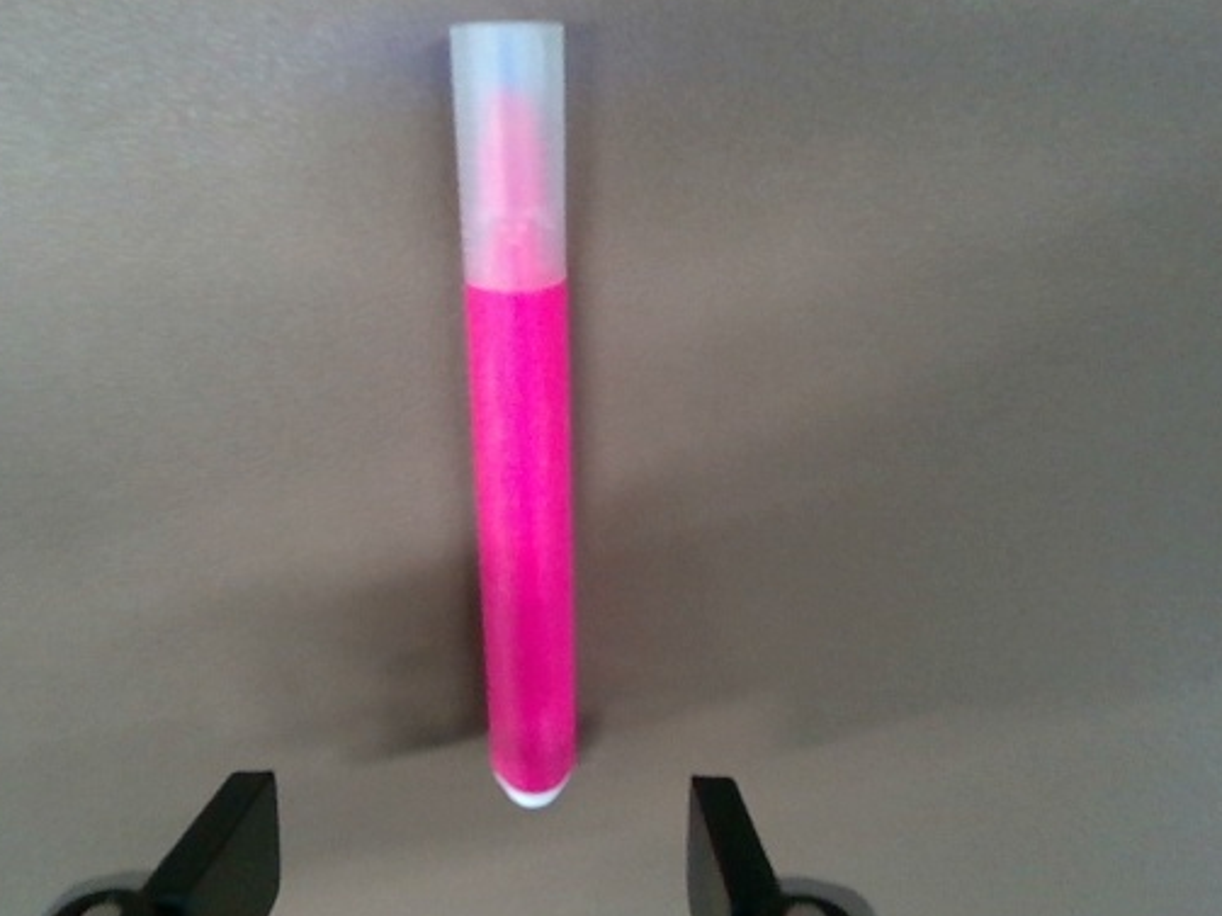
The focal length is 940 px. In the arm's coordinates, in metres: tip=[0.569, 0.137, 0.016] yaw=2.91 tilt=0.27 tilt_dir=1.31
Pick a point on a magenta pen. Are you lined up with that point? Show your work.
Magenta pen: pixel (506, 64)
Where the gripper would land: (494, 773)
Offset right in the image: about 0.005 m
Offset up in the image: about 0.120 m
Image right, in the arm's axes = (cos(yaw), sin(yaw)) = (cos(2.91), sin(2.91)) = (-0.973, 0.230)
Image up, in the arm's axes = (-sin(yaw), cos(yaw)) = (-0.230, -0.973)
Move = offset right * image right + offset up * image up = 0.005 * (-0.973, 0.230) + 0.120 * (-0.230, -0.973) = (-0.032, -0.116) m
Target = tip + move = (0.569, 0.137) + (-0.032, -0.116) = (0.537, 0.021) m
Length of the move = sqrt((-0.032)^2 + (-0.116)^2) = 0.120 m
Lined up (within 0.02 m)? 0.120 >= 0.02, so no
